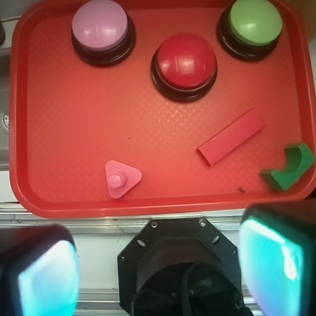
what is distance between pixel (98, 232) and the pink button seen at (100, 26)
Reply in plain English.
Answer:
About 26.0 centimeters apart.
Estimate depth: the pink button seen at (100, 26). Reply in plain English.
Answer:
Its depth is about 26.3 centimeters.
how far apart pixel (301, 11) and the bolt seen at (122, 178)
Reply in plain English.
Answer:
Just about 34.6 centimeters.
